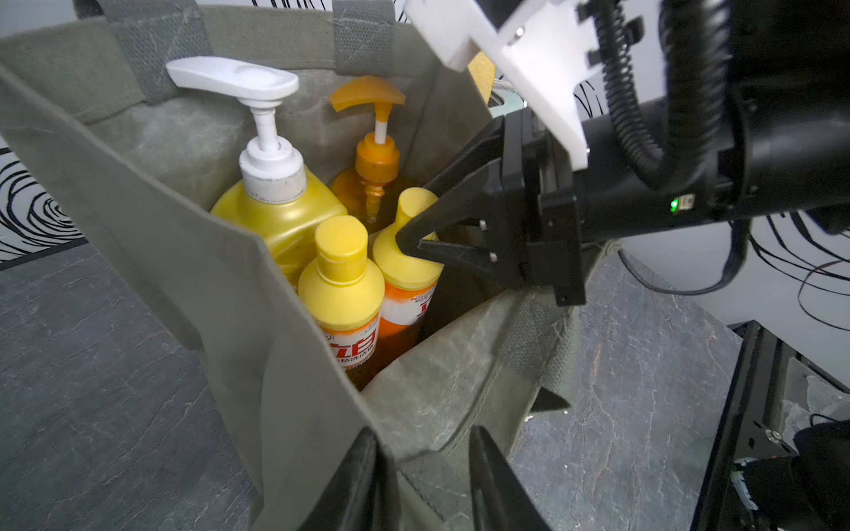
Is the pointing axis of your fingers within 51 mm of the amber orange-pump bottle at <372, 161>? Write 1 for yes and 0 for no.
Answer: 0
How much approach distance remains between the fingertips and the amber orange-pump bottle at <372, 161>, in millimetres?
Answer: 178
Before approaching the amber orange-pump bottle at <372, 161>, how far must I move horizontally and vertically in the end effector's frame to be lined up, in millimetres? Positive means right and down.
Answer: (-39, -53)
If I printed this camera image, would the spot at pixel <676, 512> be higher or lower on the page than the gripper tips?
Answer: lower
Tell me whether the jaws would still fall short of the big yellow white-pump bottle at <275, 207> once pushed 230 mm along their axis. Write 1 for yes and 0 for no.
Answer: 0
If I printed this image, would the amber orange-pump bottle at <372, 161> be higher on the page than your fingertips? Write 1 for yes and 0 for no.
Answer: 1
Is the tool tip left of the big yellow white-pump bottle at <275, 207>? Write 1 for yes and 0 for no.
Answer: 0
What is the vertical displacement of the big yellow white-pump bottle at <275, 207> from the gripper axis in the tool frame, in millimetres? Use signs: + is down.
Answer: -37
